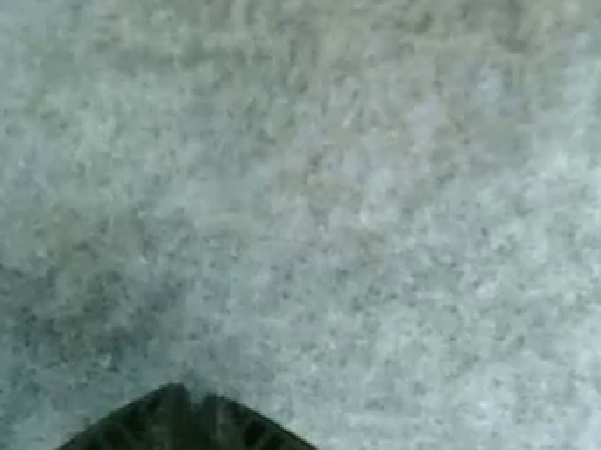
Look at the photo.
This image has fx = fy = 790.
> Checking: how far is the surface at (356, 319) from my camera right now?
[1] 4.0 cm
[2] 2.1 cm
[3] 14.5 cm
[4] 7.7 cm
3
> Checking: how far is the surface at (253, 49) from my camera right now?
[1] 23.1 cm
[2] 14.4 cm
2
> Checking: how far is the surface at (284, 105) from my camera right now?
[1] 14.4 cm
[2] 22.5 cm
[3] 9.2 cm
1
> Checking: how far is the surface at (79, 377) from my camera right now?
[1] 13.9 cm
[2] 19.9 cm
1
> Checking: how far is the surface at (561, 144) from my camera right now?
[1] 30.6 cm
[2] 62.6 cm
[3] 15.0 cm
3
